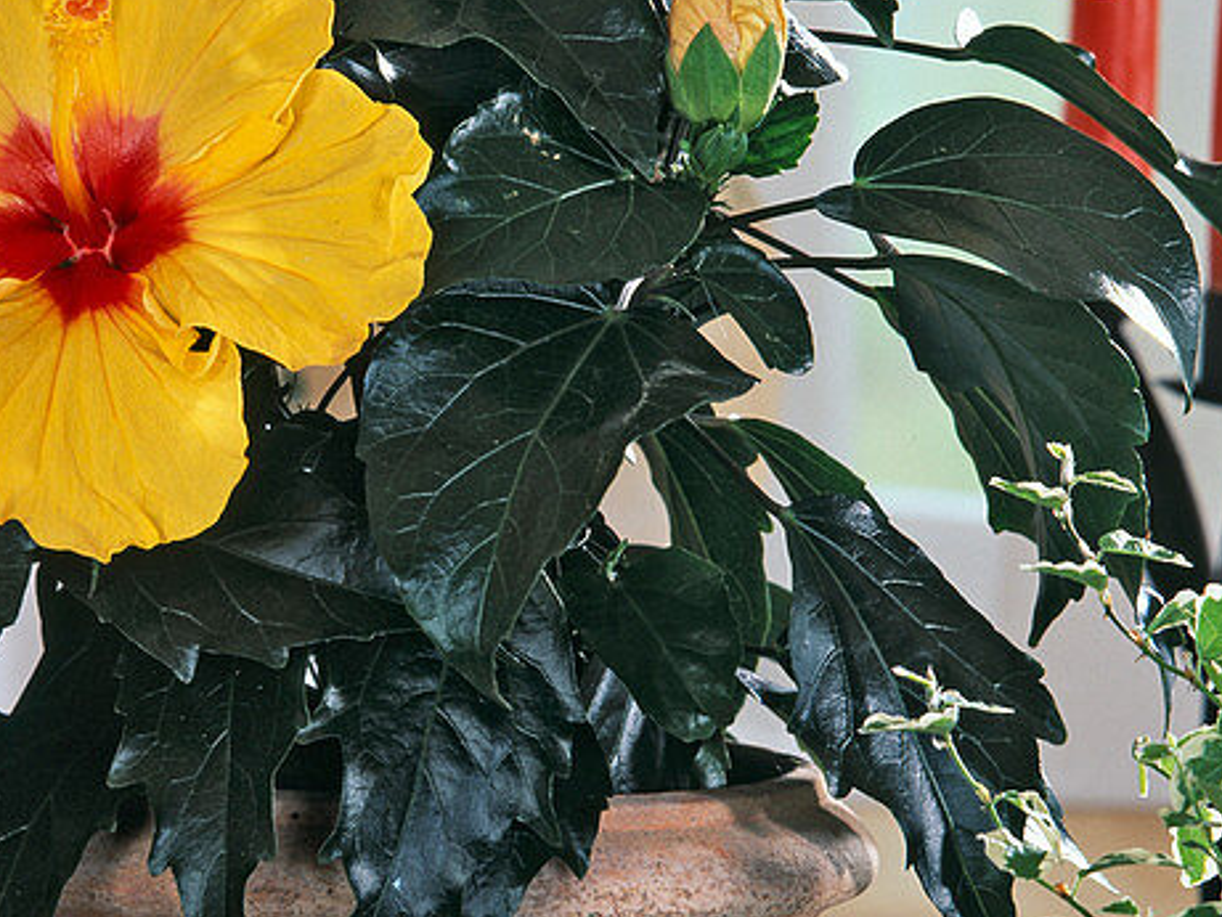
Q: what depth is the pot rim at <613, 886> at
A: 924 millimetres.
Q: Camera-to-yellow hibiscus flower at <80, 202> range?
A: 890 millimetres.
